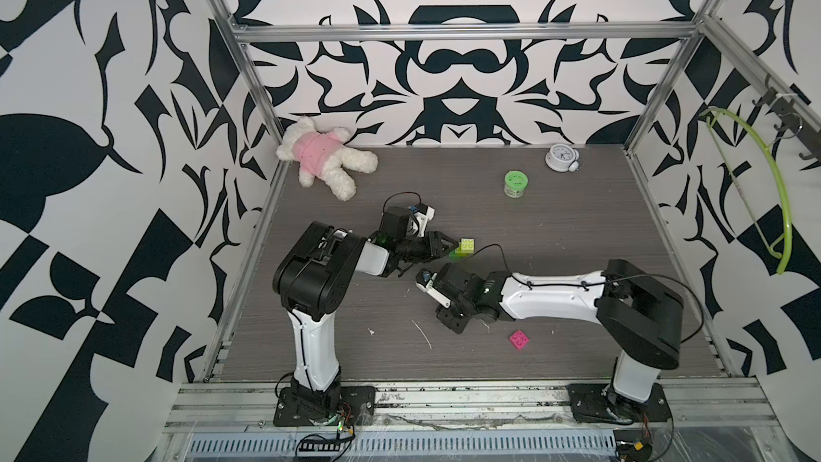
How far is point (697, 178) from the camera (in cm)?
95.7
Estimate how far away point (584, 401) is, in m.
0.753
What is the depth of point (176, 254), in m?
0.788
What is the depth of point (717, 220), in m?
0.895
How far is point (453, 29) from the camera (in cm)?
95.0
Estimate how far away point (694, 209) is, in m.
0.973
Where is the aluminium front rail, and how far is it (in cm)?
(196, 407), 76.5 cm
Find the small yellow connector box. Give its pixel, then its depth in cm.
(631, 446), 71.4 cm
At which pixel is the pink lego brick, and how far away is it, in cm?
(518, 339), 82.1 cm
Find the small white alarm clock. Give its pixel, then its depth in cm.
(563, 157), 115.6 cm
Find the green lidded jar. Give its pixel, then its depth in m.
(515, 181), 1.080 m
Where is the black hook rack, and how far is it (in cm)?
(783, 105), 69.5 cm
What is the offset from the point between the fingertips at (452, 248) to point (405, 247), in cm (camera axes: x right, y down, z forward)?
-11.5, -2.1, -10.9
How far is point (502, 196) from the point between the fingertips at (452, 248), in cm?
24.8
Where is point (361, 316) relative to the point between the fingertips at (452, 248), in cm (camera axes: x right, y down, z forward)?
-22.2, 14.7, -9.0
